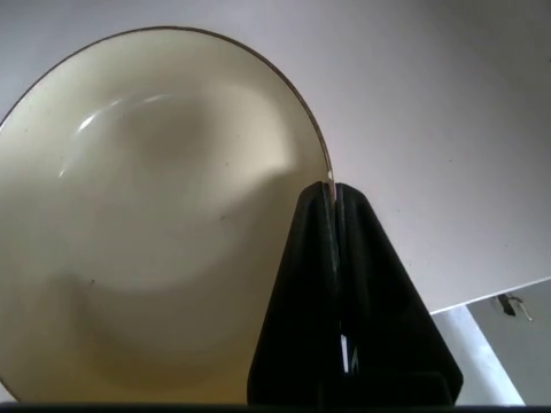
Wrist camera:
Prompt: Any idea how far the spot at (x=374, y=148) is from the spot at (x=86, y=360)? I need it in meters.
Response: Approx. 0.146 meters

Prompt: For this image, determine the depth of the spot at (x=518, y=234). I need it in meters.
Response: Approx. 0.141 meters

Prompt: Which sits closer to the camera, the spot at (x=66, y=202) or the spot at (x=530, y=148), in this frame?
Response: The spot at (x=530, y=148)

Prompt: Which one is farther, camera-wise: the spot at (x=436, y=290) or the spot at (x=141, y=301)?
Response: The spot at (x=141, y=301)

